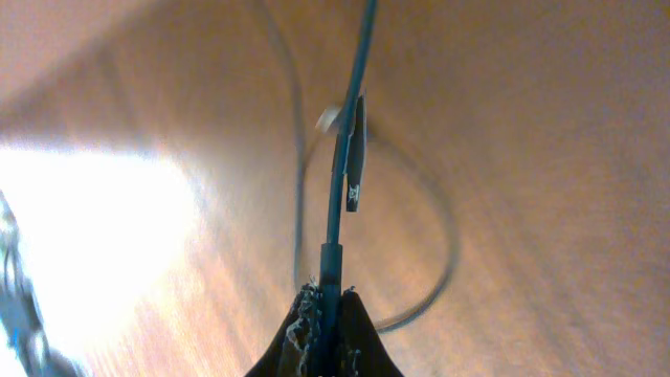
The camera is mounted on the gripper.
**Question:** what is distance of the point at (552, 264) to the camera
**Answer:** approx. 28.6cm

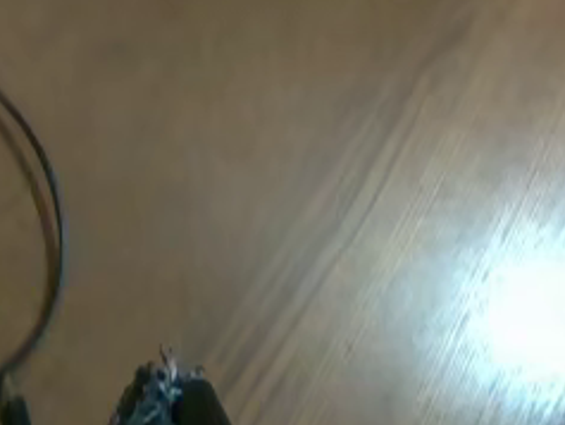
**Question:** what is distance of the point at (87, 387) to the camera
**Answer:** approx. 34.4cm

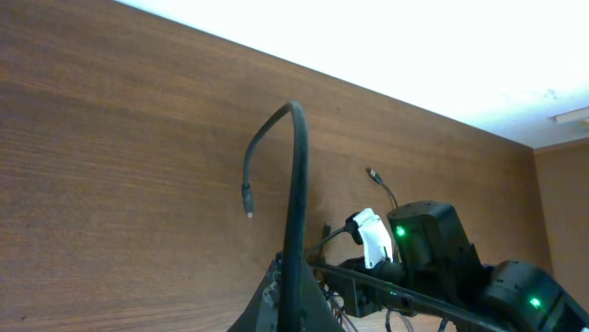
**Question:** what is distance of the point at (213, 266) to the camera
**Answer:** approx. 40.2cm

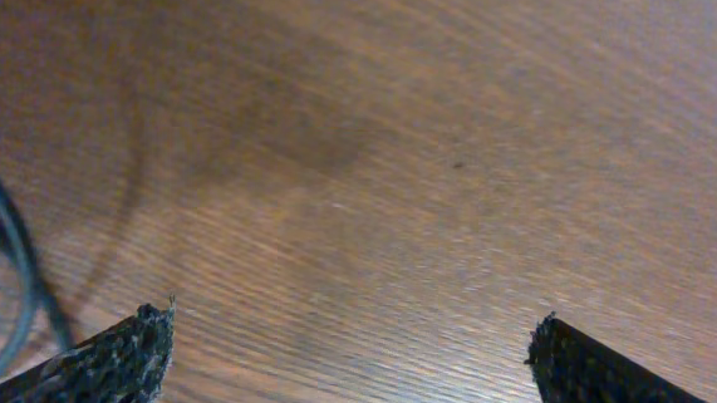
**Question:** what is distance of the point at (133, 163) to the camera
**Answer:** approx. 13.6cm

